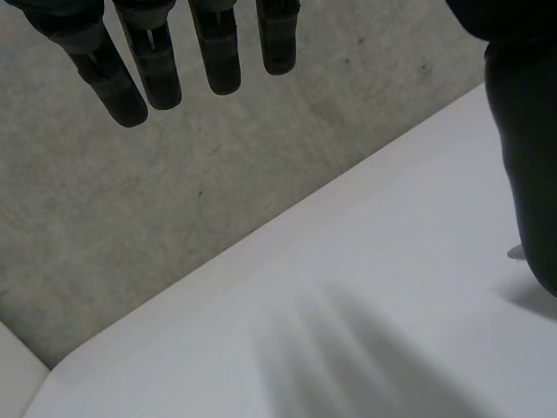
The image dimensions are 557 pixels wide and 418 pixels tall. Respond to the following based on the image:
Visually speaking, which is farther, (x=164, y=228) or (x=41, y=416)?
(x=164, y=228)

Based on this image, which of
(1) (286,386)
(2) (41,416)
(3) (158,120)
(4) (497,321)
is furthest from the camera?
(3) (158,120)

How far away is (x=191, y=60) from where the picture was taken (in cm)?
59.9

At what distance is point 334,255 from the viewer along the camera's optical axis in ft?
1.361

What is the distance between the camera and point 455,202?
36.9cm

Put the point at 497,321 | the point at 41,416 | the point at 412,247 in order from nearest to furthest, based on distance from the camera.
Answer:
the point at 497,321
the point at 412,247
the point at 41,416

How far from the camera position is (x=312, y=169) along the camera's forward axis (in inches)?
26.28

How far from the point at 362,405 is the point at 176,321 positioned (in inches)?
12.86

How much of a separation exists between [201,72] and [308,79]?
0.165m

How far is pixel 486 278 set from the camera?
0.257m

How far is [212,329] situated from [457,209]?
27.2cm

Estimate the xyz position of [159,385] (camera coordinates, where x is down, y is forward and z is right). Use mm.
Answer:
(171, 382, -115)

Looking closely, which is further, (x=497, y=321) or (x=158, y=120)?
(x=158, y=120)

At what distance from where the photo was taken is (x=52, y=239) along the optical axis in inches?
24.07

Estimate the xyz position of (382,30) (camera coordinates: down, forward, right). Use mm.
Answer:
(-287, 644, 166)

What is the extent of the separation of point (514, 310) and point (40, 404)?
0.578m

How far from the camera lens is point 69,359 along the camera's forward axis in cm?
61.6

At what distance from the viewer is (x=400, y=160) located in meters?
0.563

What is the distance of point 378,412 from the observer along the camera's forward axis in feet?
0.702

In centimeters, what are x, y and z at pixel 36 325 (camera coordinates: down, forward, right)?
(18.4, 63.0, -38.2)

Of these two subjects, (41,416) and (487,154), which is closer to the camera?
(487,154)

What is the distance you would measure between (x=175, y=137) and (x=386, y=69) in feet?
1.166

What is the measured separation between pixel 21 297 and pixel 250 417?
51.3 cm
